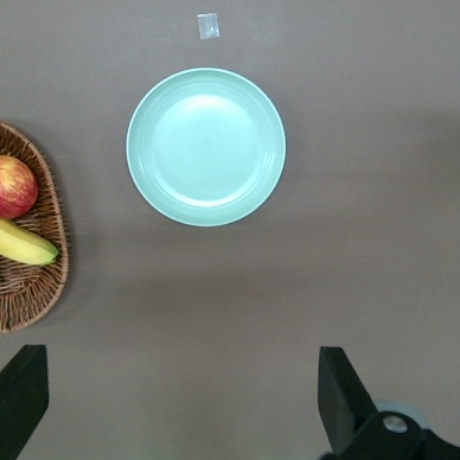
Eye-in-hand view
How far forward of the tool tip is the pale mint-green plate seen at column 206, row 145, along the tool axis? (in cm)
43.4 cm
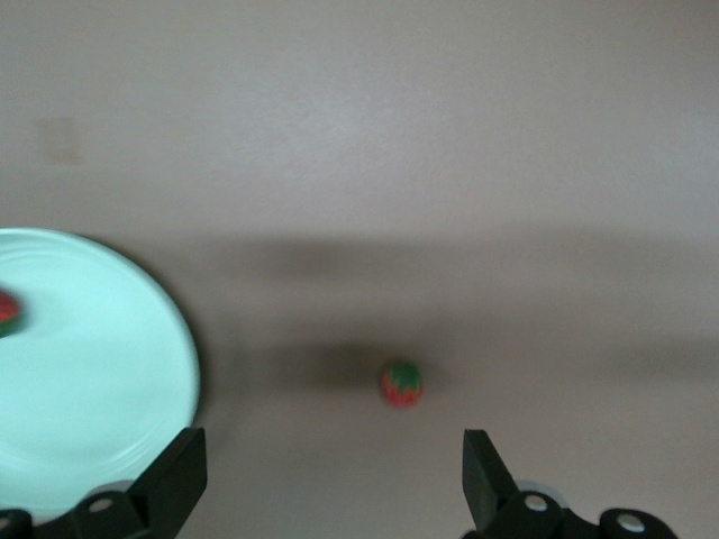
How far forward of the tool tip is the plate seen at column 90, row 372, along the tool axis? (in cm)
13.4 cm
